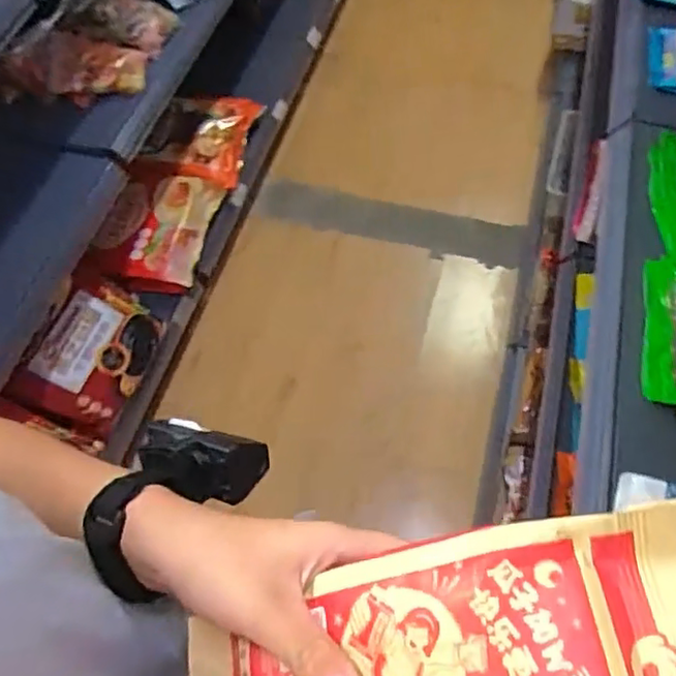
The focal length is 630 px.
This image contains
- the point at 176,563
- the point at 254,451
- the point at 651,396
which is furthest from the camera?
the point at 651,396

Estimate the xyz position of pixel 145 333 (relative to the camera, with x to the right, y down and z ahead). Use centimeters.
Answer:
(-39.3, -1.3, 141.3)

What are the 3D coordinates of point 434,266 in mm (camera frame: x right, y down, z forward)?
(281, -200, 1701)

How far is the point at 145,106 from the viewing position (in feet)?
4.372

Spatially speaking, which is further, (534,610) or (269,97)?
(269,97)

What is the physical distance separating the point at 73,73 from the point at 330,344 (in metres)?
0.809

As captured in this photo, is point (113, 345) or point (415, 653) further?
point (113, 345)

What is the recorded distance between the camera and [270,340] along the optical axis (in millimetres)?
1666

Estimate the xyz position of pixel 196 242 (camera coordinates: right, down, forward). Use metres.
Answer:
(-0.314, -0.229, 1.538)

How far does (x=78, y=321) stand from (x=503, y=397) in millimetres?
915

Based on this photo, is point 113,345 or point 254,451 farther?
point 113,345

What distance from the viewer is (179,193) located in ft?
5.137

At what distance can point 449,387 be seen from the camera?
5.005 ft

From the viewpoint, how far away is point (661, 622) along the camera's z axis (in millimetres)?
221

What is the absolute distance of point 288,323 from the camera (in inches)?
66.22

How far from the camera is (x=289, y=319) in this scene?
168.6cm

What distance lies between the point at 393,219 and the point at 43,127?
93.1 centimetres

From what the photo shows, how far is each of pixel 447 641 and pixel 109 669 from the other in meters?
0.142

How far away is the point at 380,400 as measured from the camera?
1556 millimetres

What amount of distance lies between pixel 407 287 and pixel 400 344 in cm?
16.7

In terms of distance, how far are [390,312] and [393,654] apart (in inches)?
56.34

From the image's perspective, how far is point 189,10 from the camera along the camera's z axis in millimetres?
1467

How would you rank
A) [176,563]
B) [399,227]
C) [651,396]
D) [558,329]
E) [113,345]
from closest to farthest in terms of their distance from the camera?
[176,563], [651,396], [558,329], [113,345], [399,227]
